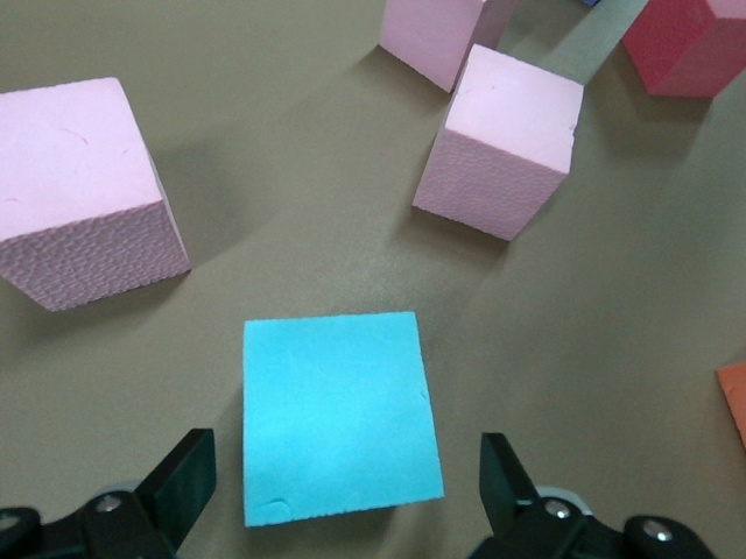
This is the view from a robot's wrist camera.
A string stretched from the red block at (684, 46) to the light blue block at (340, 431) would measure 337 mm.
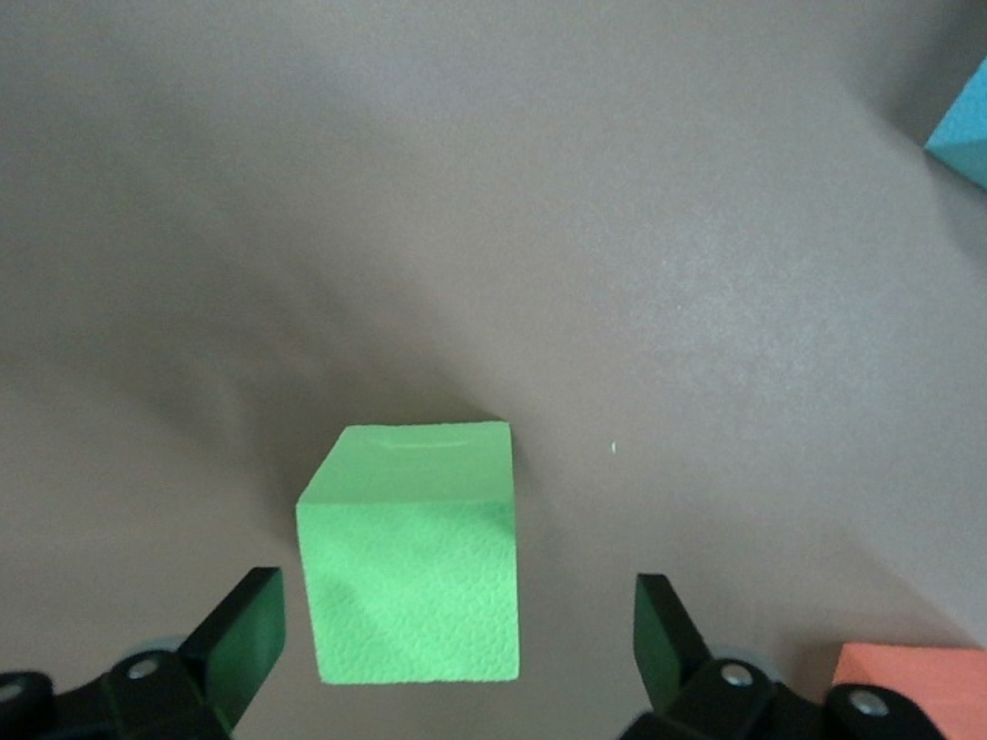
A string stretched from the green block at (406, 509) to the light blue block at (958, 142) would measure 199 mm.
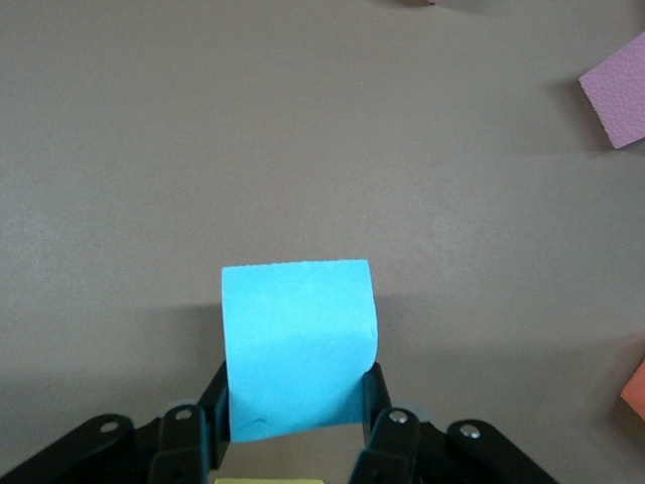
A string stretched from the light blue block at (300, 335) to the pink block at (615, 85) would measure 280 mm.
